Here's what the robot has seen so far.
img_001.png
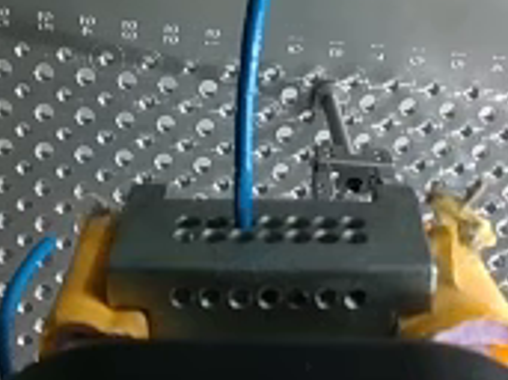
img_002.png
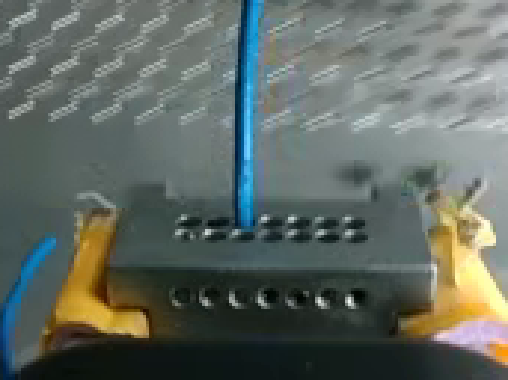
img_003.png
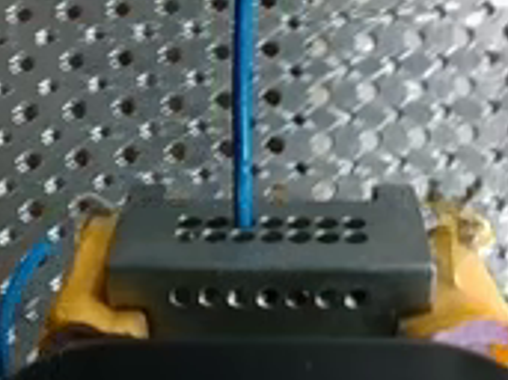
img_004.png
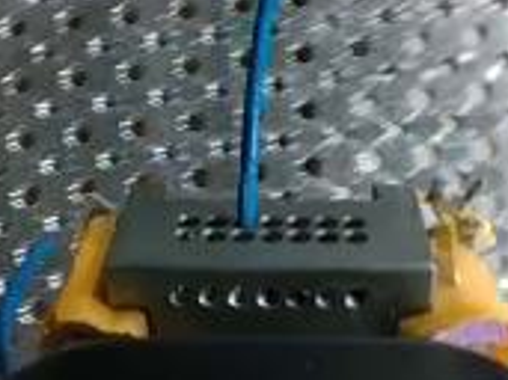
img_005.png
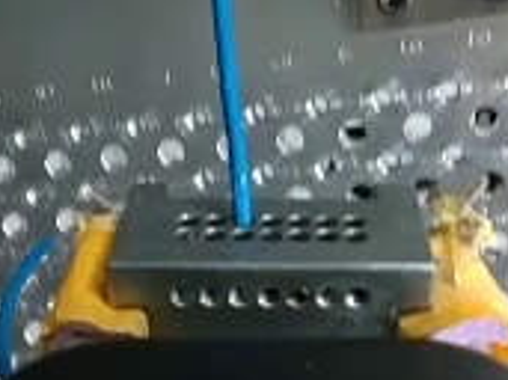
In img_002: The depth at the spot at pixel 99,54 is 40.9 centimeters.
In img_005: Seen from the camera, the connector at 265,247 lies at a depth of 12.1 centimeters.
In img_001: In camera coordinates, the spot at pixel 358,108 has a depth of 44.3 centimeters.
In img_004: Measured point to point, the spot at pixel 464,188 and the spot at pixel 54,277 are 14.7 centimeters apart.
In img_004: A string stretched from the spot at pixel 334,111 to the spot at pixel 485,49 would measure 5.8 centimeters.
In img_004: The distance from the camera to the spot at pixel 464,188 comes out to 31.0 centimeters.
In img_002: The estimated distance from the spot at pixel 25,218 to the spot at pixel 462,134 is 20.8 centimeters.
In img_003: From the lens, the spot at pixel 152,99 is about 36.7 centimeters away.
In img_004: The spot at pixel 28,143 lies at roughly 31.9 centimeters from the camera.
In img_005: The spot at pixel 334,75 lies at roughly 27.7 centimeters from the camera.
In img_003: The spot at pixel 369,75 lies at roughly 36.7 centimeters from the camera.
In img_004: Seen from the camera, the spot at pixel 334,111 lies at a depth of 31.3 centimeters.
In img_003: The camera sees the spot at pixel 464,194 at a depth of 36.7 centimeters.
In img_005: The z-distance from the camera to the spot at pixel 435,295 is 11.9 centimeters.
